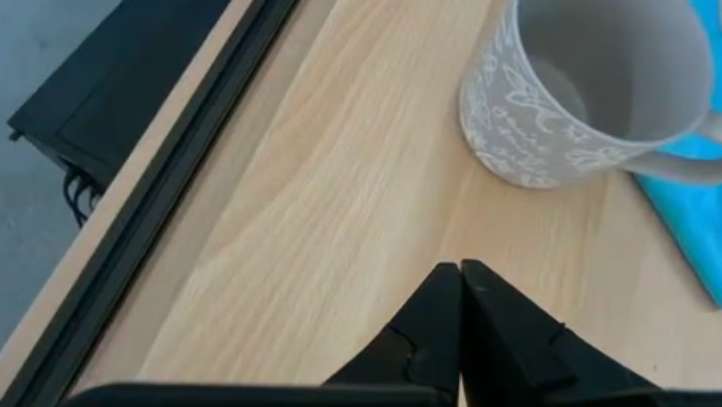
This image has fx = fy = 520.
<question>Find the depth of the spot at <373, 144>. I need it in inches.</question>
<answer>The z-distance from the camera to the spot at <373, 144> is 11.3 inches.</answer>
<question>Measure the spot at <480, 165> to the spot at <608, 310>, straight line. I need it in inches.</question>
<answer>In the real scene, the spot at <480, 165> and the spot at <608, 310> are separated by 5.4 inches, point to point.</answer>
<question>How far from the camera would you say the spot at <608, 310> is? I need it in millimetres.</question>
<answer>The camera is separated from the spot at <608, 310> by 329 millimetres.</answer>
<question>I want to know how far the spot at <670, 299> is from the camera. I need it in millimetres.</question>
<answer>The distance between the lens and the spot at <670, 299> is 339 millimetres.</answer>
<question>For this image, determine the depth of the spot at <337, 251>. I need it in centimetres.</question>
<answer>Seen from the camera, the spot at <337, 251> lies at a depth of 26.8 centimetres.</answer>
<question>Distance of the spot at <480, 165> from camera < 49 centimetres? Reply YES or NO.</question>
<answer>YES</answer>
